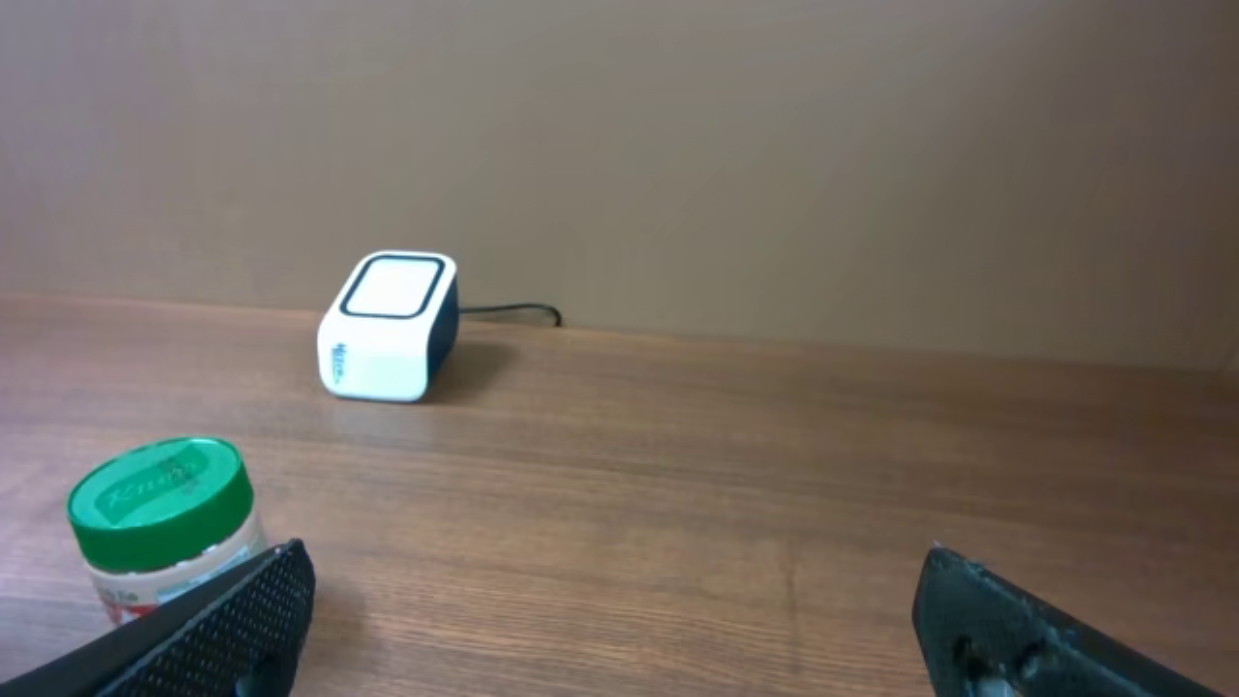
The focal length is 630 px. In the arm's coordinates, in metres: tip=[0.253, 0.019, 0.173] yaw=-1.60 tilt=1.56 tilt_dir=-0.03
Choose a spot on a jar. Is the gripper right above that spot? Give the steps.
Jar: pixel (165, 523)
Where the gripper would land: below the picture
Error right in the picture ≈ -0.179 m
Error up in the picture ≈ 0.123 m
Picture right, in the arm's axes = (cos(yaw), sin(yaw)) = (cos(-1.60), sin(-1.60)) = (-0.029, -1.000)
Picture up, in the arm's axes = (-sin(yaw), cos(yaw)) = (1.000, -0.029)
Move = error right · picture right + error up · picture up = -0.179 · (-0.029, -1.000) + 0.123 · (1.000, -0.029) = (0.128, 0.175) m
Goal = tip + move = (0.253, 0.019) + (0.128, 0.175) = (0.381, 0.194) m
Length of the move = √(0.128² + 0.175²) = 0.217 m
Lined up (within 0.02 m)? 0.217 ≥ 0.02, so no
